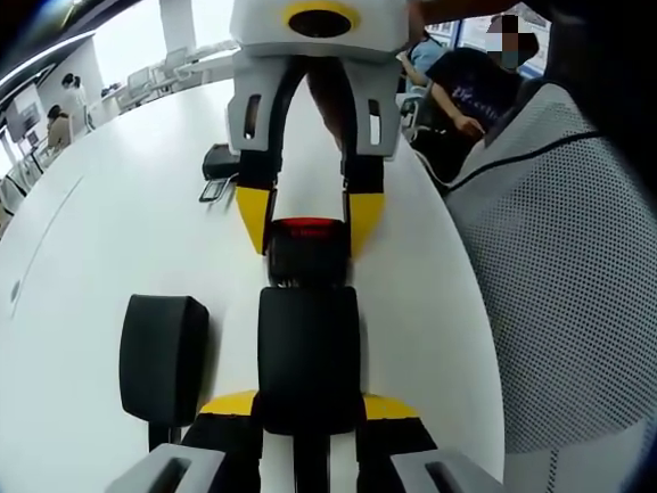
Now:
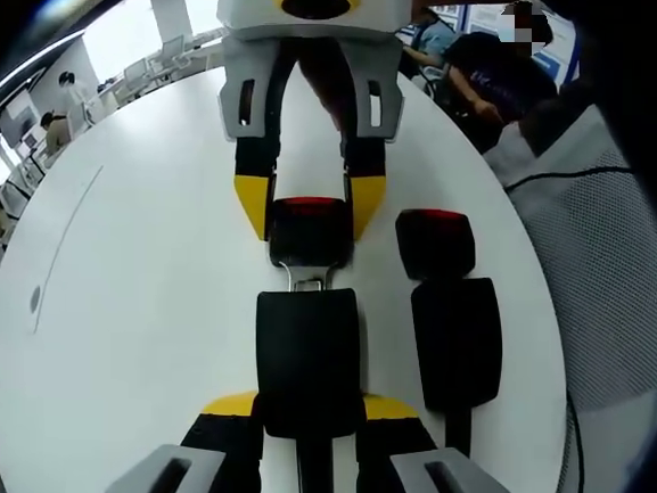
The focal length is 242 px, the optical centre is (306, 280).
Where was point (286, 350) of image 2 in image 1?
moved
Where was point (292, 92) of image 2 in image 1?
hidden
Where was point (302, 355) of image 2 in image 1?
moved
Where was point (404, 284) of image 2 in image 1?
hidden
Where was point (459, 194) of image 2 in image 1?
hidden
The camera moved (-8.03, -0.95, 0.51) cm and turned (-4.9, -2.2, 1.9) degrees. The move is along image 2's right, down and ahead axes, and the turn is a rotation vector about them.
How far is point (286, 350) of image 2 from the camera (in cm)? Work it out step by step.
Same point in image 1: it moved, so can't triangulate
Depth ~ 11.0 cm
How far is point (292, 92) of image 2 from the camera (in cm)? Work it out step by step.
Same point in image 1: hidden, so can't triangulate
Depth ~ 28.7 cm
